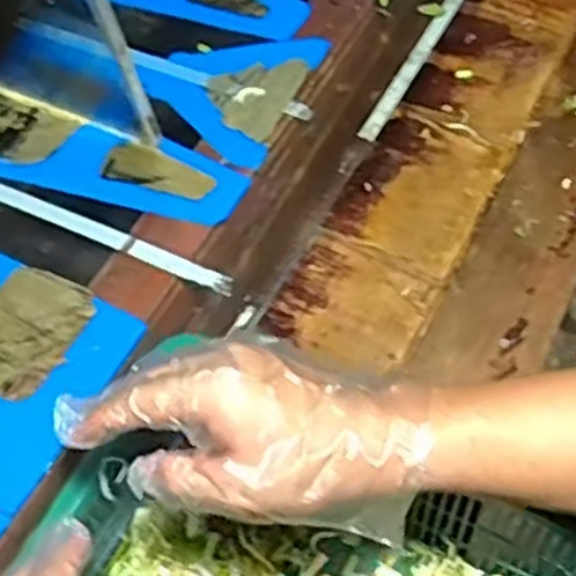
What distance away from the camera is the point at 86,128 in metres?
0.663

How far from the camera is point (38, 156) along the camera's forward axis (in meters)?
0.659

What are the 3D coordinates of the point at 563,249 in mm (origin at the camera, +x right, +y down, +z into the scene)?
(223, -32, 720)

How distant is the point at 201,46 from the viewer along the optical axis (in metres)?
0.686

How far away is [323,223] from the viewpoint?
0.753m

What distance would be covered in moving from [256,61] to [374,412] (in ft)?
1.140

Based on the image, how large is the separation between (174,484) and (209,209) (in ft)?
0.732

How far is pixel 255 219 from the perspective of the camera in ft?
1.961

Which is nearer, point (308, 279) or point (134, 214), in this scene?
point (134, 214)

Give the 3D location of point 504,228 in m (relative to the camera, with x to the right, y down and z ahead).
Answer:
(0.180, -0.050, 0.737)

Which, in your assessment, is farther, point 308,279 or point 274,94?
point 308,279

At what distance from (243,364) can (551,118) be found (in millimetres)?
475

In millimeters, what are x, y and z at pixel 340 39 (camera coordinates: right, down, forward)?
(41, -193, 678)

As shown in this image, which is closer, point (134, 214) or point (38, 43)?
point (134, 214)

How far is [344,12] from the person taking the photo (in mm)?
689

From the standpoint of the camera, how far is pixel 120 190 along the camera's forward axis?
2.062 ft

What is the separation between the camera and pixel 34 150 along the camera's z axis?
2.167 feet

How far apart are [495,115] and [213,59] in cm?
27.1

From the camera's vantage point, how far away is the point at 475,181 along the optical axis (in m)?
0.758

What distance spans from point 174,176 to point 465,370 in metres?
0.256

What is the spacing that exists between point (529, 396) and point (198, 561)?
254mm
